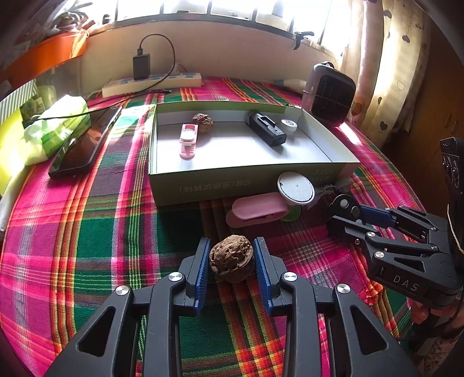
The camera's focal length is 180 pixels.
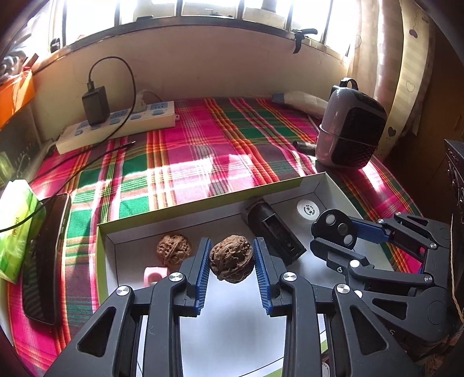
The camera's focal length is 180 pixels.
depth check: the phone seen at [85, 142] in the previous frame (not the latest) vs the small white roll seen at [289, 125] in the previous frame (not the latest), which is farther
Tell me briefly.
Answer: The small white roll, by depth.
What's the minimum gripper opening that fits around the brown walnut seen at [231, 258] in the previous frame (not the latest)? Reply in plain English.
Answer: The brown walnut seen at [231, 258] in the previous frame (not the latest): about 2.8 centimetres.
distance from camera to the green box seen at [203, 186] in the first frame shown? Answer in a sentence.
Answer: It's roughly 13.4 centimetres from the lens.
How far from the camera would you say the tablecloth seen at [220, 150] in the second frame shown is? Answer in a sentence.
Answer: That's 24.4 centimetres.
